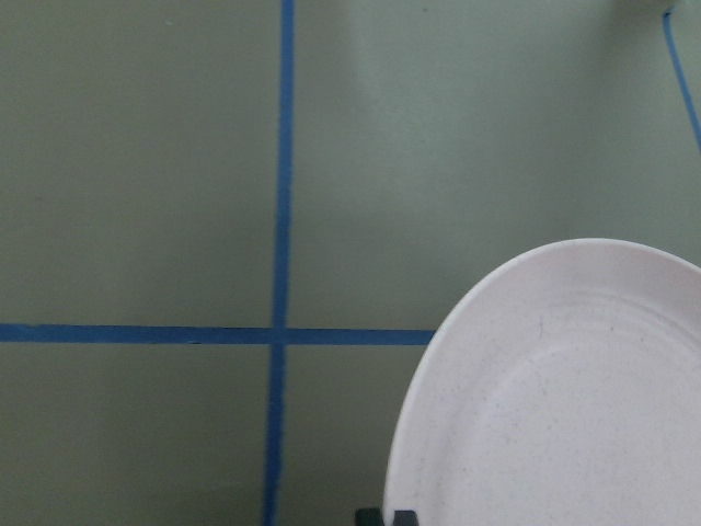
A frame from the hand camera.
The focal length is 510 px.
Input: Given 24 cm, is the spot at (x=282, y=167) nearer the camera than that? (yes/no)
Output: No.
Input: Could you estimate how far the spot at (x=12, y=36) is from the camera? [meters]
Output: 0.326 m.
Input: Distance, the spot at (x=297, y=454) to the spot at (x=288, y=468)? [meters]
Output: 0.009 m.
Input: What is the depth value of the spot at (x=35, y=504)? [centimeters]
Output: 25.2 cm.
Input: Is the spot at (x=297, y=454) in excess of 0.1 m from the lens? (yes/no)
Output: Yes.
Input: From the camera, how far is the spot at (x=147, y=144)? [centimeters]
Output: 32.8 cm.
